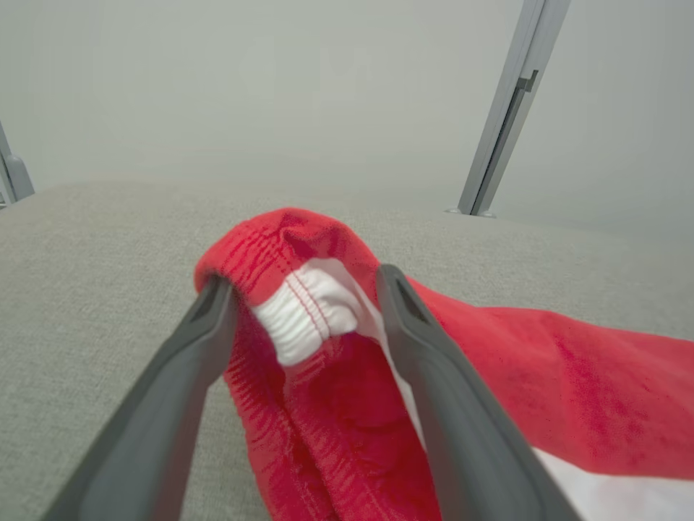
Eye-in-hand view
<question>depth of the surface at (547, 142)
Report lengths in metres. Just the number.</question>
<answer>0.656</answer>
<question>Estimate the camera's range to the surface at (142, 223). Report lengths in metres. Just the number.</question>
<answer>0.325</answer>
<question>I want to know how far the surface at (547, 142) is from the surface at (600, 244). Report lengths in metres. Just the number.</question>
<answer>0.338</answer>
<question>Determine the distance from the surface at (650, 179) to the surface at (575, 160). Report lengths in metres. Just the number.</question>
<answer>0.152</answer>
<question>please estimate depth for the surface at (650, 179)
Report lengths in metres. Just the number.</question>
<answer>0.680</answer>
<question>is the surface at (237, 27) more distant from the lens than the surface at (460, 210)</question>
<answer>No.</answer>
<question>Distance of the surface at (600, 244) from the lens? Report lengths in metres. Just the number.</question>
<answer>0.397</answer>
<question>How far does the camera sit from the surface at (575, 160)? Report lengths in metres. Just the number.</question>
<answer>0.671</answer>
